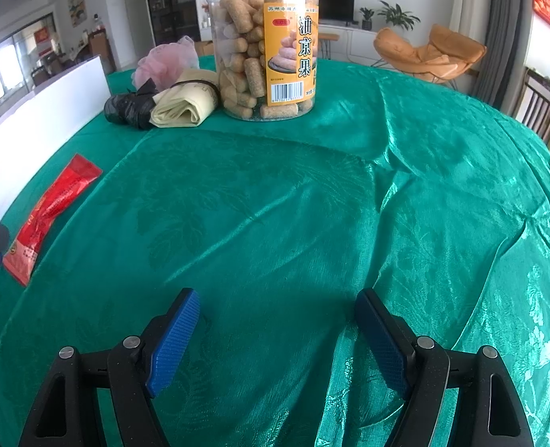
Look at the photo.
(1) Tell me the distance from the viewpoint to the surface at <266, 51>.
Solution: About 171 millimetres from the camera.
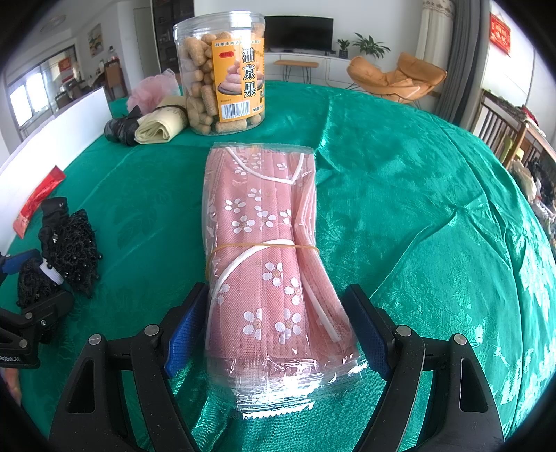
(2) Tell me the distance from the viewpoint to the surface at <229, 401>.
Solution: About 65 millimetres from the camera.
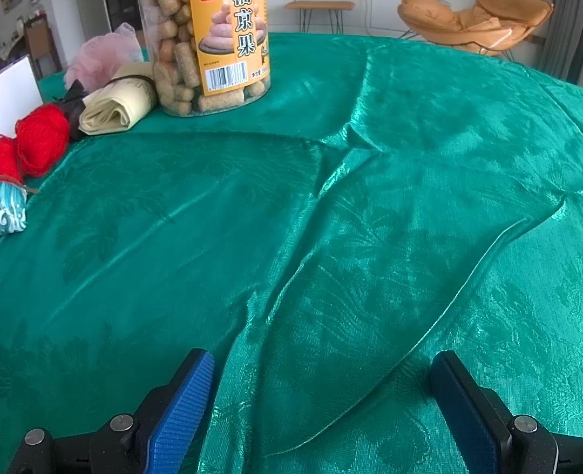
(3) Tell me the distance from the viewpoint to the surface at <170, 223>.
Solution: About 168 millimetres from the camera.
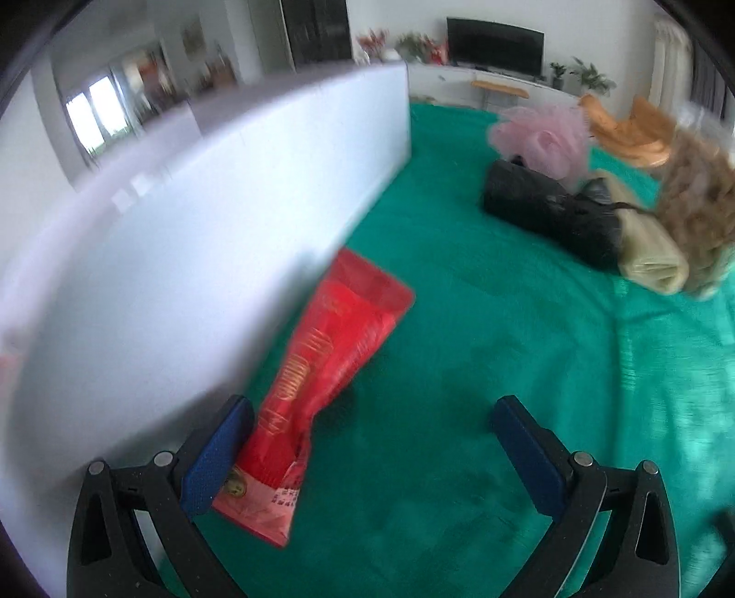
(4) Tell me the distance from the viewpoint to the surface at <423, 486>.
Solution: About 87 millimetres from the camera.
